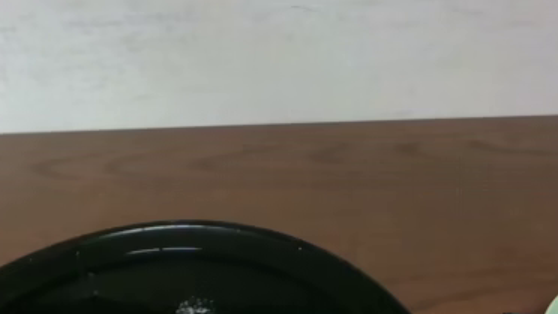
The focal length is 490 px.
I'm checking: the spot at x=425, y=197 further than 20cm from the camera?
Yep.
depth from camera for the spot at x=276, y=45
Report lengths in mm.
581mm.
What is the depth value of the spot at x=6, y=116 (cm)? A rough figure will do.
63cm.
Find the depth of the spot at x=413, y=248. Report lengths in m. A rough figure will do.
0.39m.
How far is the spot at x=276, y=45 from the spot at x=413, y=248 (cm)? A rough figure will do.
30cm.
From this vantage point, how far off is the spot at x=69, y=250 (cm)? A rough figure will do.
38cm.
